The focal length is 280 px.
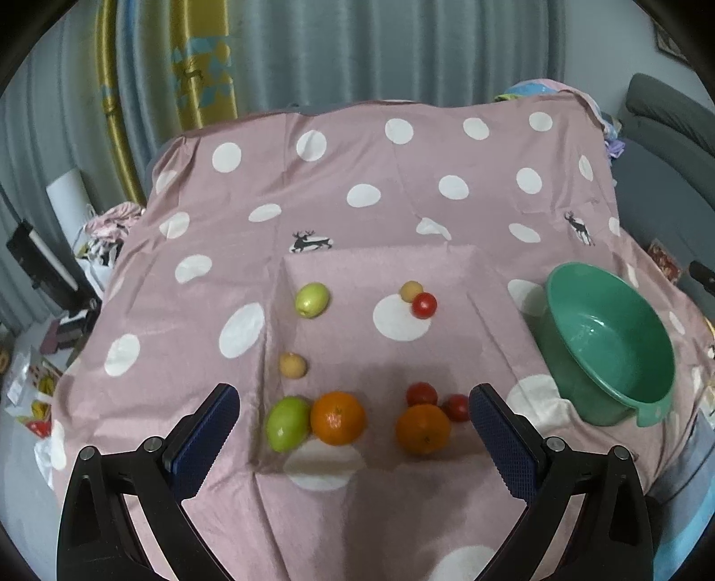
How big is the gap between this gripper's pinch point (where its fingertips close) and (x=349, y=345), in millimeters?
166

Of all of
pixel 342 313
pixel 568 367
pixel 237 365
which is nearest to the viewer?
pixel 568 367

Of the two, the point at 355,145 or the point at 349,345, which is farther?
the point at 355,145

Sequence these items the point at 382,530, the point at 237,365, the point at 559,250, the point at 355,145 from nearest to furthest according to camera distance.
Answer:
the point at 382,530 < the point at 237,365 < the point at 559,250 < the point at 355,145

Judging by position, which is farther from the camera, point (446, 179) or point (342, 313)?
point (446, 179)

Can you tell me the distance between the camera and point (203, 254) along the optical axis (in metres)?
0.42

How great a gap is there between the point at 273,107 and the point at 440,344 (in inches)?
36.89

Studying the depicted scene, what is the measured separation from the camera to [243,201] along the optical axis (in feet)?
1.75

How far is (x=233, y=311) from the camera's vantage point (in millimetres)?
317

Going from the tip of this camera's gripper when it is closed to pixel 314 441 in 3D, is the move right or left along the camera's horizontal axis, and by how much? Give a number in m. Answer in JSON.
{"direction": "left", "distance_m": 0.036}

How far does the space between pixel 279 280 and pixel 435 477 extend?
0.27m

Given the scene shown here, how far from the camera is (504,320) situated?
0.902ft

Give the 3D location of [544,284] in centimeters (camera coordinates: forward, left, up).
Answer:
(34.3, -28.5, 3.2)

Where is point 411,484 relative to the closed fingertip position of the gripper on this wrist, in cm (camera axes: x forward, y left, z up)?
(3.4, -4.1, -9.4)

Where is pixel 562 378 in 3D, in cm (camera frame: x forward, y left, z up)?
(19.9, -19.6, -6.9)

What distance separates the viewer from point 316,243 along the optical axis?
41.0 cm

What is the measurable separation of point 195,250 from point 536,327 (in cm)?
54.1

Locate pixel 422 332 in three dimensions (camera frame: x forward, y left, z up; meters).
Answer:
(0.303, -0.075, -0.031)

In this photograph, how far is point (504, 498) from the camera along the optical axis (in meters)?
0.16

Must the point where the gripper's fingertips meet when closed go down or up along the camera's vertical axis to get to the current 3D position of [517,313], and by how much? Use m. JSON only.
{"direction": "up", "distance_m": 0.025}

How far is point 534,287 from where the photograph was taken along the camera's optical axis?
1.117ft

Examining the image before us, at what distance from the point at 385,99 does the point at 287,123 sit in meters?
0.59

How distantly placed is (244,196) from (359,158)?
0.867 feet

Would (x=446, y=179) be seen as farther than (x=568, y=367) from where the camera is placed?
Yes

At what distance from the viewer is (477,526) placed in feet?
0.49

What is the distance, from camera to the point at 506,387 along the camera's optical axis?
23.2 cm

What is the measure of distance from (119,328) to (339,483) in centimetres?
38.4
